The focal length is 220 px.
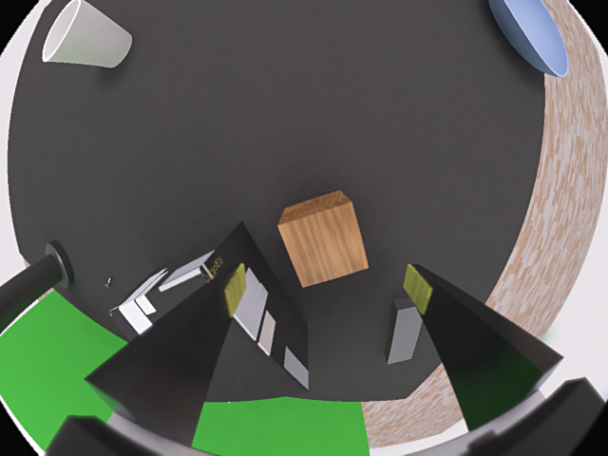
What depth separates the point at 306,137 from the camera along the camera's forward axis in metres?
0.166

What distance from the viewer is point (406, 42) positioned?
0.132 m

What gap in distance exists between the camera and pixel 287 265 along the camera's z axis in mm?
203

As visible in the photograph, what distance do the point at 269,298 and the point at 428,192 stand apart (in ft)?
0.564

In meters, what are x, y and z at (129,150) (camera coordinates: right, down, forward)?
(-0.183, -0.081, 0.166)

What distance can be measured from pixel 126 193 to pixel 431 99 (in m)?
0.323

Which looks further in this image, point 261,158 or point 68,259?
point 68,259

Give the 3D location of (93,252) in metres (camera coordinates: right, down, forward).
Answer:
(-0.303, 0.035, 0.206)

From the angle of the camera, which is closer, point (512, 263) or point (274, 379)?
point (274, 379)

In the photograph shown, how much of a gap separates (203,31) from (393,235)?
10.65 inches

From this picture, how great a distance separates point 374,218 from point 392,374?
26.3 cm

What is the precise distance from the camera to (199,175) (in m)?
0.176

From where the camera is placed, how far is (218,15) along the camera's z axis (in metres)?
0.124

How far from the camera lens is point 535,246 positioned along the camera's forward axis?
3.739ft

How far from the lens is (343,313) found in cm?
22.2

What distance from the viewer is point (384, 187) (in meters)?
0.178

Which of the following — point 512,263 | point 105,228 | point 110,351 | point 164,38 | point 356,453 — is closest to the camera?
point 164,38
